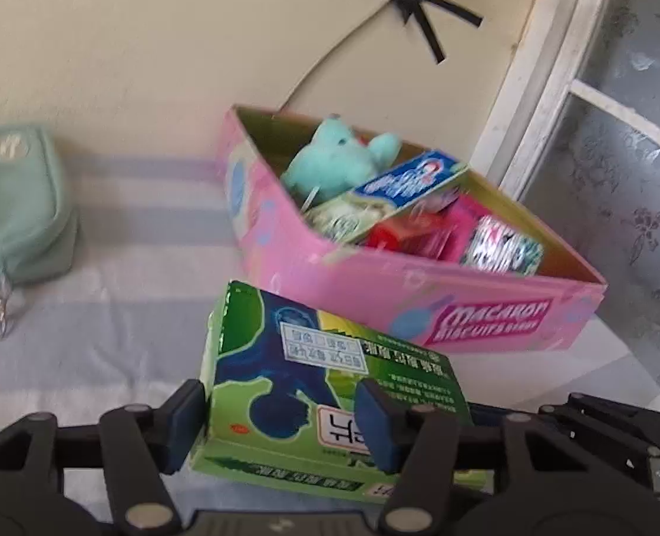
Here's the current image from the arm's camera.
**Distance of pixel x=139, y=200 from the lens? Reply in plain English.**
13.5 in or so.

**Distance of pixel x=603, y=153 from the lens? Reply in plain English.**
22.1 in or so.

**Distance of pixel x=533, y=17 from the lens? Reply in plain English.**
22.4 in or so.

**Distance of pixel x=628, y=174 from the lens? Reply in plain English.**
20.9 in or so.

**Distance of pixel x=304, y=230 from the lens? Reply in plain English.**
8.8 in or so.

